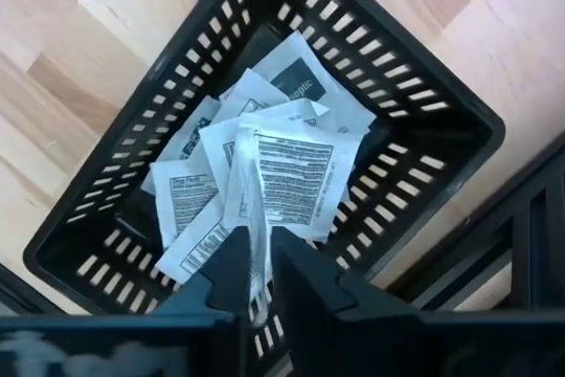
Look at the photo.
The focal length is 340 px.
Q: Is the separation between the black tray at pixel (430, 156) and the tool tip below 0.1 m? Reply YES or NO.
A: YES.
